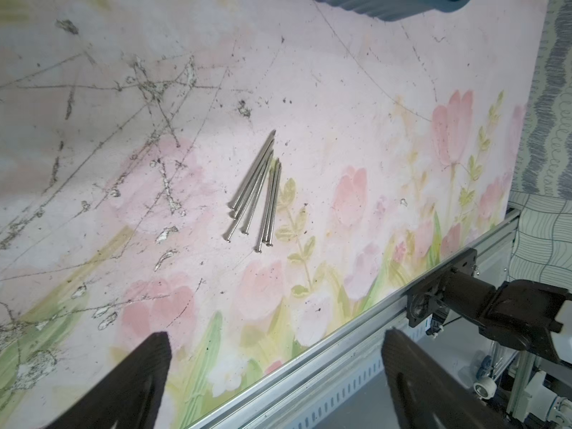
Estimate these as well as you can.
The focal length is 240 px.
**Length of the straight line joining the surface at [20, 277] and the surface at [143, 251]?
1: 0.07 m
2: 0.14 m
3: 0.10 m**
1

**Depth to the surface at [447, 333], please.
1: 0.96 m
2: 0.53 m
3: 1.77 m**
2

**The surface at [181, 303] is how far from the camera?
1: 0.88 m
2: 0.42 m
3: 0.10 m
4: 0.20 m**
4

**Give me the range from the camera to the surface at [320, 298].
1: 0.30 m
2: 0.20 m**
1

